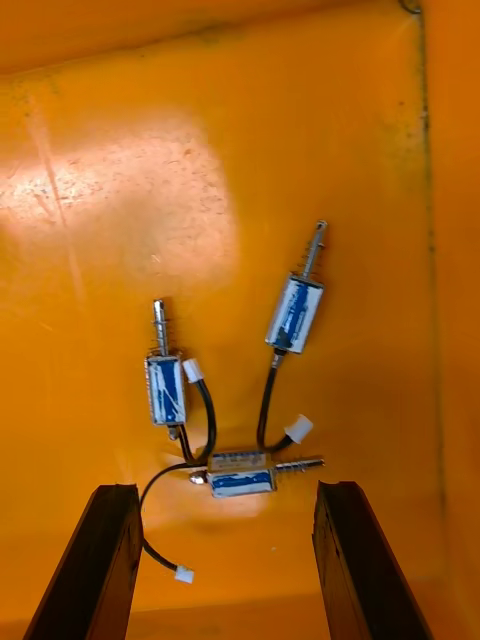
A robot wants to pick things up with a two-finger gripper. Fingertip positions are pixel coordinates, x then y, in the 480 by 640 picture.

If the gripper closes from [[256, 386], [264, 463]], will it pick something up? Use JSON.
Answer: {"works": false, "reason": "finger_hits_object"}

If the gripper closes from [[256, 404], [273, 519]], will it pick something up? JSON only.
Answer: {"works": true}

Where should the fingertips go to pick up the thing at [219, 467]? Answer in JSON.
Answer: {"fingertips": [[260, 426], [271, 499]]}

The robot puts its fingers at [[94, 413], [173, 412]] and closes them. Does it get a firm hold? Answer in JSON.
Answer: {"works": false, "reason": "finger_hits_object"}

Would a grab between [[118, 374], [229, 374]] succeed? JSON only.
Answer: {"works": true}

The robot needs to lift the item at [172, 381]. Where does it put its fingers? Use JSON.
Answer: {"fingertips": [[132, 379], [215, 378]]}

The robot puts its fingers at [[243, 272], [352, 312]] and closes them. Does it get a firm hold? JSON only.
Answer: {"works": true}

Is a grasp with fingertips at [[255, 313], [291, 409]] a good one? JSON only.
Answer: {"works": false, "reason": "slips"}

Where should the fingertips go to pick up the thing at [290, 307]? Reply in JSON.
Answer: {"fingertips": [[245, 307], [329, 332]]}

